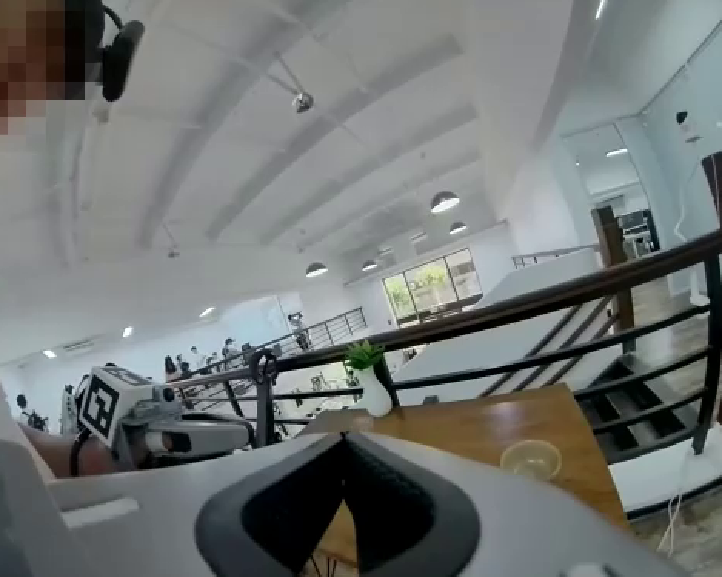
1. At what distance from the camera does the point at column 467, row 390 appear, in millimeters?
Estimated at 2200mm.
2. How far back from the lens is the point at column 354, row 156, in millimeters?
4022mm or so.
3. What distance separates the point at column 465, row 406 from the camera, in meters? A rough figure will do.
Approximately 0.69m.
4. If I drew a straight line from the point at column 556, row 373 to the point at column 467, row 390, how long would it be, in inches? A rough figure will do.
35in
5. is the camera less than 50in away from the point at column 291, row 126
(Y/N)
N
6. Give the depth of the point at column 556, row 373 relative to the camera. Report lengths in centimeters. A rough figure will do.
Looks like 174cm.
